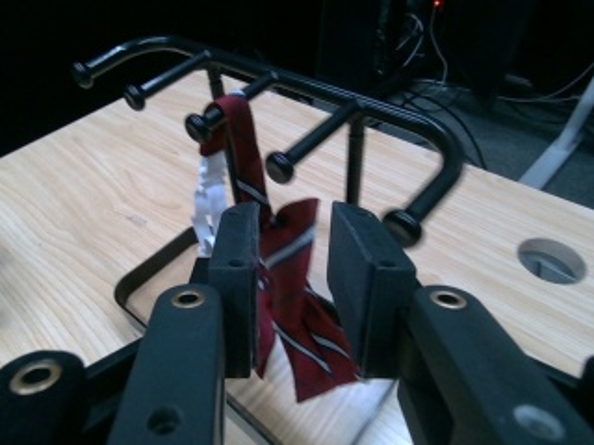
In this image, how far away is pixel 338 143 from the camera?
18.61 inches

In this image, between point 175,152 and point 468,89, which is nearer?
point 175,152

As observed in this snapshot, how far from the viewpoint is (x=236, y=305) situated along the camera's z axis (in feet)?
0.25

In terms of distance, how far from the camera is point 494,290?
0.33 m

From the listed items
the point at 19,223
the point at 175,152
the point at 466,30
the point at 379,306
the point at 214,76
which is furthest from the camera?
the point at 466,30

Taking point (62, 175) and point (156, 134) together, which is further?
point (156, 134)

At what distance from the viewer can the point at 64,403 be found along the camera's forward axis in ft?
0.16

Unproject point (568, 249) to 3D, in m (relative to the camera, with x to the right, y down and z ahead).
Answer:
(0.229, 0.023, 0.362)

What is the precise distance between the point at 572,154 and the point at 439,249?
149.7 cm

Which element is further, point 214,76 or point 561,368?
point 561,368

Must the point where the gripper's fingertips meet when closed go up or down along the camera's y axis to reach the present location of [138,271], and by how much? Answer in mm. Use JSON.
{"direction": "down", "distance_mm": 32}

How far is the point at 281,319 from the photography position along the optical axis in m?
0.18

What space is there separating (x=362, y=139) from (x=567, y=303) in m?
0.25

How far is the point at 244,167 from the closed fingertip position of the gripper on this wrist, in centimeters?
8.3

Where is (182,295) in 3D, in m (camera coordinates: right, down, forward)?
(-0.020, 0.013, 0.070)

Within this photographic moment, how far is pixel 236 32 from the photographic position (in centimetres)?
141.8

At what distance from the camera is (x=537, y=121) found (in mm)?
1706

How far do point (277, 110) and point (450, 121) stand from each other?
1.37m

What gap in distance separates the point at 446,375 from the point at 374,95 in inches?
67.98

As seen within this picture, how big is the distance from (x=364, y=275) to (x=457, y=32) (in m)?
1.85

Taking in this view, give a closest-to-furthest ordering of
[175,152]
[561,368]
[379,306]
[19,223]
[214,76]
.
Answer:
1. [379,306]
2. [214,76]
3. [561,368]
4. [19,223]
5. [175,152]

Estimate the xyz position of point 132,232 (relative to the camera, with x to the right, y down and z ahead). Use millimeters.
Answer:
(-158, 10, 375)

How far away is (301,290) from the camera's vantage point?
0.557 ft

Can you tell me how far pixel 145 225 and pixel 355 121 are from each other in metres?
0.28

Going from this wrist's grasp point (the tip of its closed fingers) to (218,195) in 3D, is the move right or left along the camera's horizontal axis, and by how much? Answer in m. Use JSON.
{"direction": "left", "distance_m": 0.042}

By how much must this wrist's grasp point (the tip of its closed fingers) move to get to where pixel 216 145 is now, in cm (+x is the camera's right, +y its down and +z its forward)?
(-3.7, -4.3, 7.6)

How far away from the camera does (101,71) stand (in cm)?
20.5
